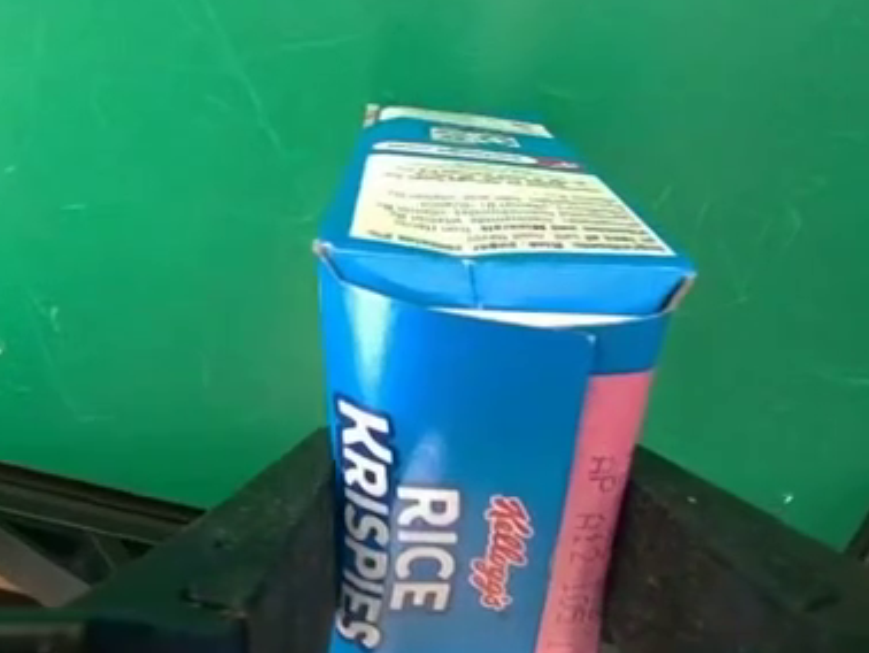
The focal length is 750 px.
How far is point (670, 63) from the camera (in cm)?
18.9
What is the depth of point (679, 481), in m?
0.09
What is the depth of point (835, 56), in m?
0.19
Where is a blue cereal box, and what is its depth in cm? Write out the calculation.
Location: (506, 283)
Edges: (329, 419), (640, 419)
Apparent span = 640 − 329 = 311 px
Real span ≈ 3.5 cm
Distance = focal length × real span ÷ apparent span = 750 × 3.5 ÷ 311 = 8.4 cm
